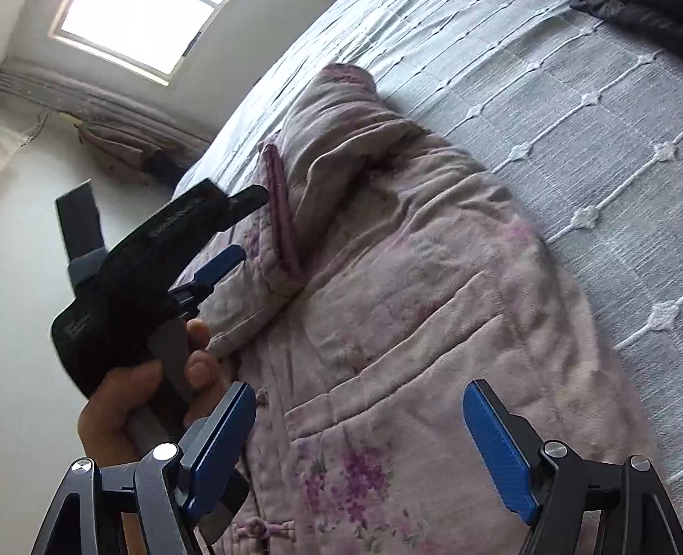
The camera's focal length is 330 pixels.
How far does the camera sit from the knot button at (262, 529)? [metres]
0.202

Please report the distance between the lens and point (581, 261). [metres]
0.134

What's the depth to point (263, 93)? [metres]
0.975

